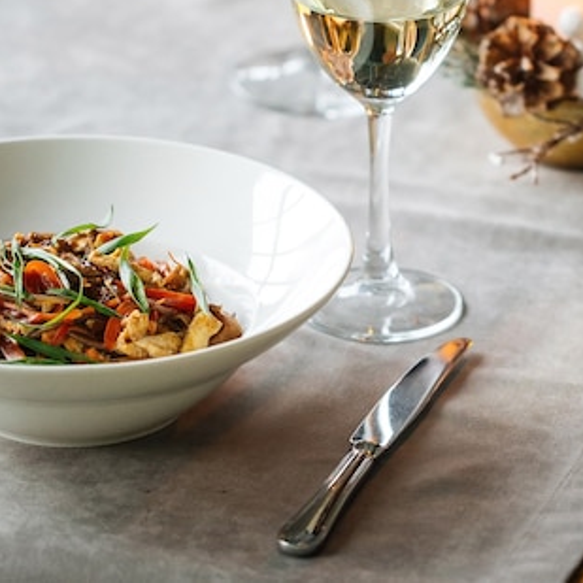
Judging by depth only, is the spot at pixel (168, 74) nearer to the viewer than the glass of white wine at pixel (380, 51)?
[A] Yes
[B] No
B

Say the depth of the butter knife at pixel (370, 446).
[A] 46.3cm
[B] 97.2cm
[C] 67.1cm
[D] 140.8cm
B

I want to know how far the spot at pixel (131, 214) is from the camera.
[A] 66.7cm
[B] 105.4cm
B

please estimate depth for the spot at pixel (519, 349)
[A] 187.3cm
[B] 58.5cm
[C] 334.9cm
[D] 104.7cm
D

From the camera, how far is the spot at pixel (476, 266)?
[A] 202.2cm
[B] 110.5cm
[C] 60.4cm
B

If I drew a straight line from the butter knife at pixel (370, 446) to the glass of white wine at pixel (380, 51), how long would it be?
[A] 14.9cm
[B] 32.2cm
A

